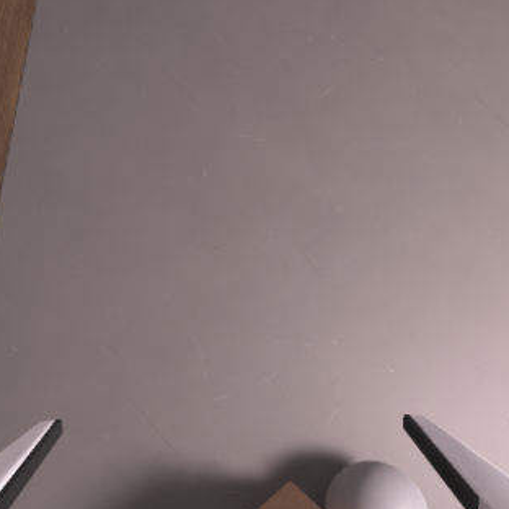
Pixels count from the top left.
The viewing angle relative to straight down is 20 degrees.
